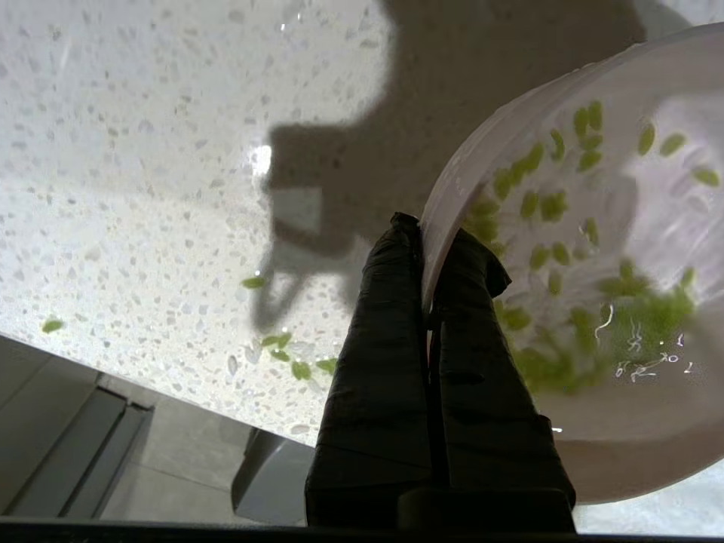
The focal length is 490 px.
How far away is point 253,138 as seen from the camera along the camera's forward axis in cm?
17.7

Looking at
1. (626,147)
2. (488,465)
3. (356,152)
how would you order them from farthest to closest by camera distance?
(356,152) > (626,147) > (488,465)

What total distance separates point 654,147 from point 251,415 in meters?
0.187

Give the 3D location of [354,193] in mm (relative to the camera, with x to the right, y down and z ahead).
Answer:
(-2, -30, 188)

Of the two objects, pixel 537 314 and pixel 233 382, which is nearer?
pixel 537 314

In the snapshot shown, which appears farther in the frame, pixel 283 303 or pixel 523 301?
pixel 283 303

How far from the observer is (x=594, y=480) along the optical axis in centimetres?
14.5

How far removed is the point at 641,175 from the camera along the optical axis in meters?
0.145

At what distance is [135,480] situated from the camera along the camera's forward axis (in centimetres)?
124.5

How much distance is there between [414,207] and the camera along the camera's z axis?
19.3cm

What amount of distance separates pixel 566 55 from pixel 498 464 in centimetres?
16.0

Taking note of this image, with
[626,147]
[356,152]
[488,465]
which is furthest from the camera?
[356,152]

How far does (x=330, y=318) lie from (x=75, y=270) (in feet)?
0.326

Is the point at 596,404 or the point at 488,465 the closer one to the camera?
the point at 488,465

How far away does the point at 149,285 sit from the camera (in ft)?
0.637

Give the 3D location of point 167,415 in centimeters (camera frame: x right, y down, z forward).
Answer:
(-46.3, 34.5, 118.6)

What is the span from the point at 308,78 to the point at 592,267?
11.4 centimetres

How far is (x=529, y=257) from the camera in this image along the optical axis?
0.154 meters

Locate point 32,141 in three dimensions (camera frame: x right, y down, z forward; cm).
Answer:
(-11.1, -4.4, 17.0)

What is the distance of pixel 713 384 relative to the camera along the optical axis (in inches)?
5.77

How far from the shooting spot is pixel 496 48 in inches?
6.85

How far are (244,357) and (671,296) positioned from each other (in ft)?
0.529

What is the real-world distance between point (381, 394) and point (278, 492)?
3.394 ft
